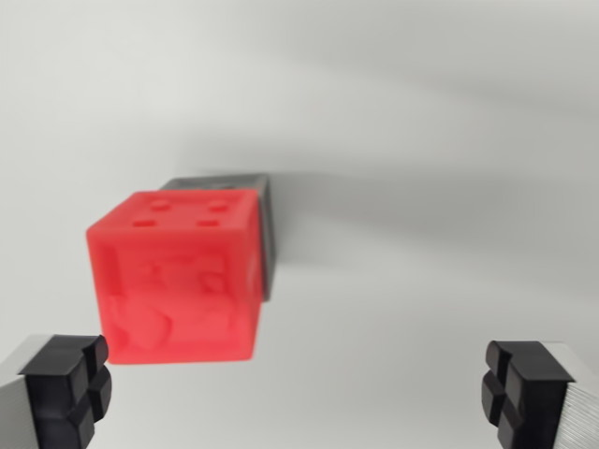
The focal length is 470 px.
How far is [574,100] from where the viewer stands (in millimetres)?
252

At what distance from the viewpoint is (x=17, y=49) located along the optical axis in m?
0.248

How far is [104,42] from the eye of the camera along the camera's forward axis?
246 mm

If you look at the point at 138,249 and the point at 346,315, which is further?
the point at 346,315

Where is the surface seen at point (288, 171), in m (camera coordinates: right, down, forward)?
(-0.010, -0.030, 0.264)

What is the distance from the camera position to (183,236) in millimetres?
167

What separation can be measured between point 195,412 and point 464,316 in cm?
18.2

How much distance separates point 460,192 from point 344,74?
9.2cm

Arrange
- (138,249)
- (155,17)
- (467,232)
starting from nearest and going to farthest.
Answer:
(138,249) → (155,17) → (467,232)

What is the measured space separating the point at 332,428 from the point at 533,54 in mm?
252

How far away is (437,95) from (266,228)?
0.115m

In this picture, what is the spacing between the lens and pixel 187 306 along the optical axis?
17.3 centimetres

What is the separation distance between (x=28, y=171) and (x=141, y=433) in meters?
0.180

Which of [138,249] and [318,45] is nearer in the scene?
[138,249]

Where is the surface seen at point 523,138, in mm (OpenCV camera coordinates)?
(117, -47, 258)

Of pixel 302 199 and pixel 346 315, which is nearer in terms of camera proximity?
pixel 302 199

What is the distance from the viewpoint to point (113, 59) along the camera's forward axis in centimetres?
24.9

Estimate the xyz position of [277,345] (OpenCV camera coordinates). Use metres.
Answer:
(-0.019, 0.075, 0.295)

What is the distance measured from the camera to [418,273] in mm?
281

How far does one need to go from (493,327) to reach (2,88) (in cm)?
30.9

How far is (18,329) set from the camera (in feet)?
0.963

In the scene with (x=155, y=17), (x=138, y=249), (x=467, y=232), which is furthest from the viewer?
(x=467, y=232)

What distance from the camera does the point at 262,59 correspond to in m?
0.248
